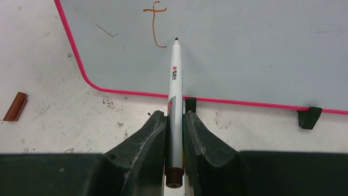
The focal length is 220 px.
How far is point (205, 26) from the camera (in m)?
0.204
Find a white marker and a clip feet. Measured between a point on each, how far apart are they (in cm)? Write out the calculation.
White marker: pixel (174, 77), depth ≈ 16.1 cm
Clip feet: pixel (309, 116), depth ≈ 25.0 cm
Offset in the image plane ≈ 16.0 cm
Depth offset = 25.0 − 16.1 = 8.9 cm
Straight-line distance = √(offset in the image plane² + depth offset²) = √(16.0² + 8.9²) = 18.3 cm
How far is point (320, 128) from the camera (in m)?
0.269
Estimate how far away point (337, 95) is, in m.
0.234
